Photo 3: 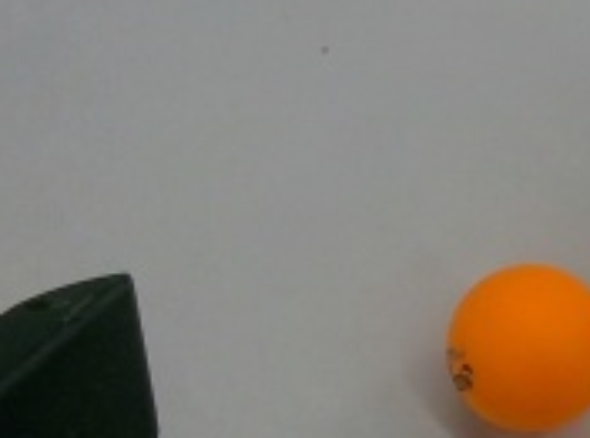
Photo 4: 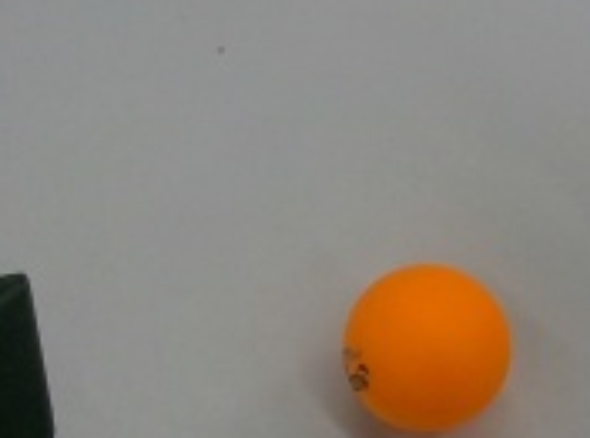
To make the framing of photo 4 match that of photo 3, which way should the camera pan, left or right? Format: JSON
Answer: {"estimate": "left"}
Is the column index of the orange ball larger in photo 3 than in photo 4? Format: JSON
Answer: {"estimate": "yes"}
